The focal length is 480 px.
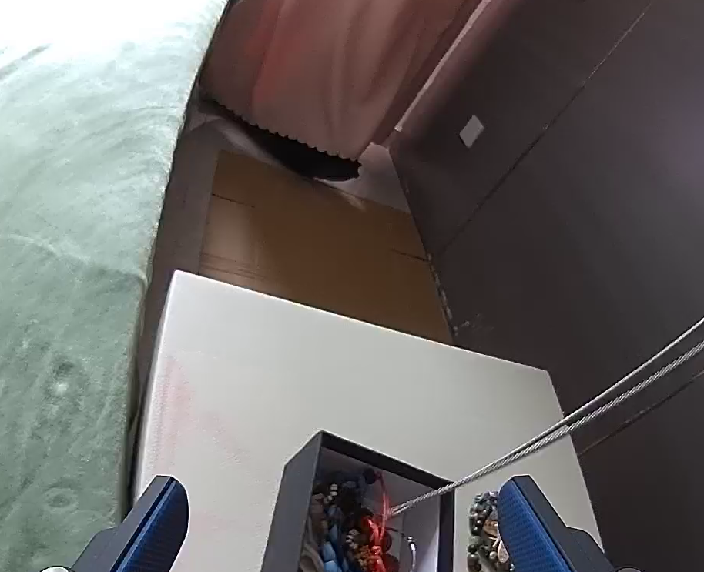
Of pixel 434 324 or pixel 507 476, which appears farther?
pixel 434 324

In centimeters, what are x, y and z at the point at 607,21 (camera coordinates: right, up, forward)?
(66.5, 72.6, 98.1)

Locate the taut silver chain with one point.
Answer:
[675,358]

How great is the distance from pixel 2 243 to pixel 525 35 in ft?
4.854

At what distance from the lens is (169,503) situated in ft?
0.303

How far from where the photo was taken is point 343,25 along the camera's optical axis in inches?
48.05

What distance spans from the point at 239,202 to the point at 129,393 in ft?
3.234

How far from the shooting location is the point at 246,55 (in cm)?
127.5

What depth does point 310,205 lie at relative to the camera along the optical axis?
4.472 ft

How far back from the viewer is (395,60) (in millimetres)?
1325

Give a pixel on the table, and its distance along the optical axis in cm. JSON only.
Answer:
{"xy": [259, 373], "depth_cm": 34.7}

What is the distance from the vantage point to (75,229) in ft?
1.146

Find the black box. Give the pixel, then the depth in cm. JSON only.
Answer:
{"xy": [277, 557], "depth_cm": 23.1}

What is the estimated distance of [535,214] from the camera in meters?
1.103

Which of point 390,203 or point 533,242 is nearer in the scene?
point 533,242

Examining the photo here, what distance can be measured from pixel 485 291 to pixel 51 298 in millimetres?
1061

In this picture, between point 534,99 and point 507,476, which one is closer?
point 507,476

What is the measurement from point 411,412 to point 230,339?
16.6 cm

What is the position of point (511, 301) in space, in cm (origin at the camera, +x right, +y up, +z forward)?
(38.4, -3.0, 110.4)

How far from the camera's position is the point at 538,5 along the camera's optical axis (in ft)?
4.073
